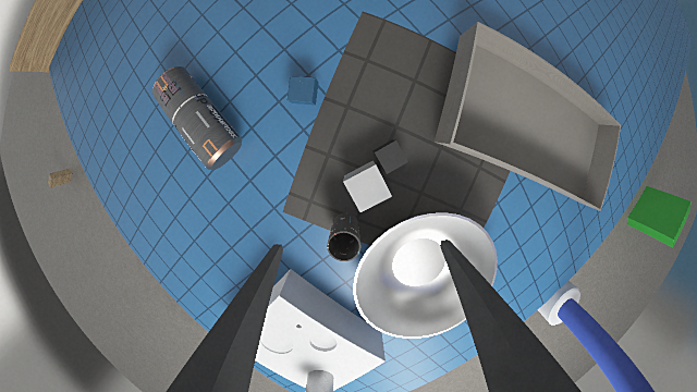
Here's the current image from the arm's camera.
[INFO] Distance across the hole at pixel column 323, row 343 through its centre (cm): 4
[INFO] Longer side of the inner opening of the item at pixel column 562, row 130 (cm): 29
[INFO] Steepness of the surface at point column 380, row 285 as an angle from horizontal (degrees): 42
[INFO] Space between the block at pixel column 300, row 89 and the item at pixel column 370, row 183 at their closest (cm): 9
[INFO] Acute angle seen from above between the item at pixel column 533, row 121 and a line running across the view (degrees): 15
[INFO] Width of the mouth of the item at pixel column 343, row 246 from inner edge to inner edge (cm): 3
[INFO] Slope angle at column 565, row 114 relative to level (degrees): 0
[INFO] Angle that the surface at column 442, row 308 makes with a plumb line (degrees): 36
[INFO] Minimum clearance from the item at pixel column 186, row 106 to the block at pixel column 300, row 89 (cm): 7
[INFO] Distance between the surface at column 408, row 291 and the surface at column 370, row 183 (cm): 17
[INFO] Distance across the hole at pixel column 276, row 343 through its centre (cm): 5
